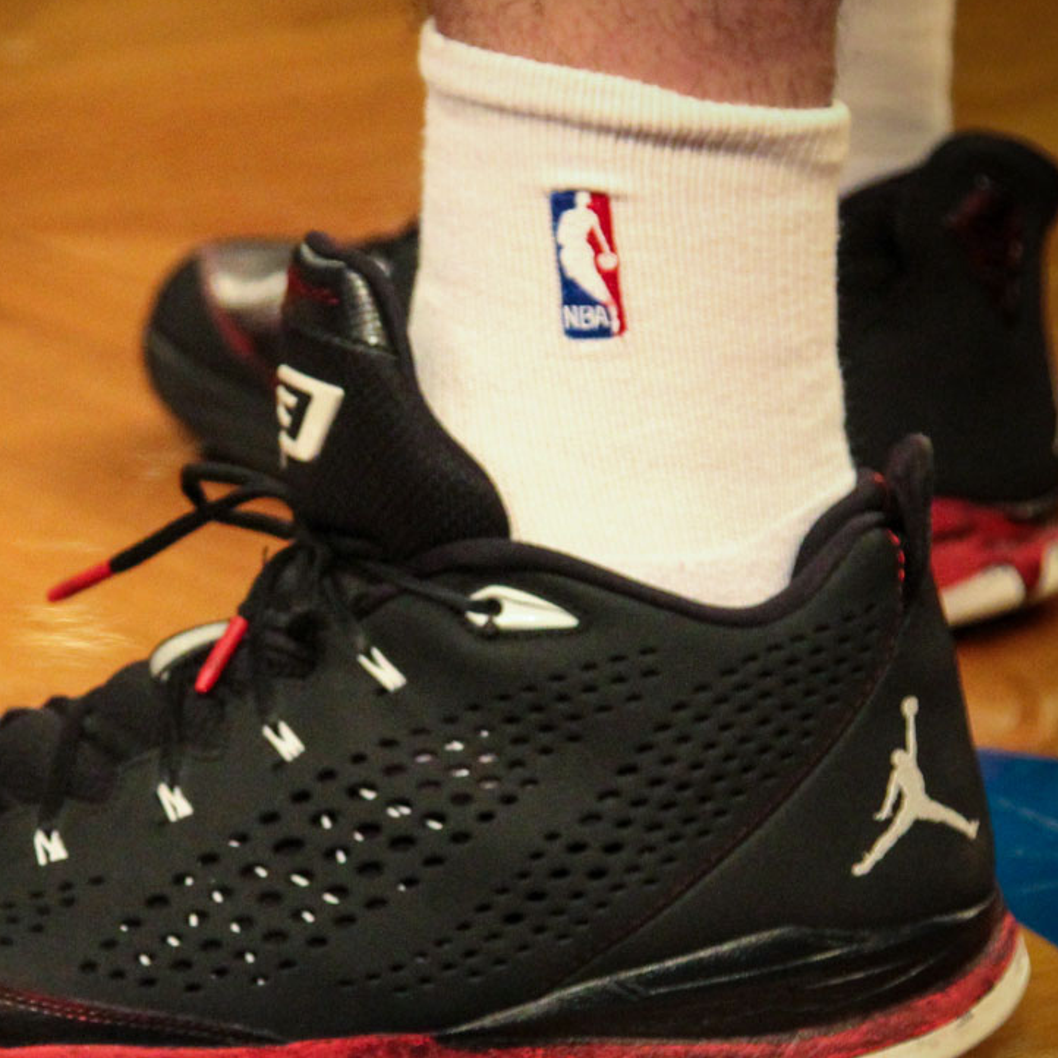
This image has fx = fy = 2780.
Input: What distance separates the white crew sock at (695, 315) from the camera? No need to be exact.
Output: In camera coordinates, the white crew sock at (695, 315) has a depth of 58 centimeters.
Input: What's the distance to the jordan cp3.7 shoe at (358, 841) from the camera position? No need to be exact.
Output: The jordan cp3.7 shoe at (358, 841) is at a depth of 60 centimeters.
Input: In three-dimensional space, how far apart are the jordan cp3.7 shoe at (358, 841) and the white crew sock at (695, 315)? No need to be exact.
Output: The actual distance between the jordan cp3.7 shoe at (358, 841) and the white crew sock at (695, 315) is close to 13 centimeters.
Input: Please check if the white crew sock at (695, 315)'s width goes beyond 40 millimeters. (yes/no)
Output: yes
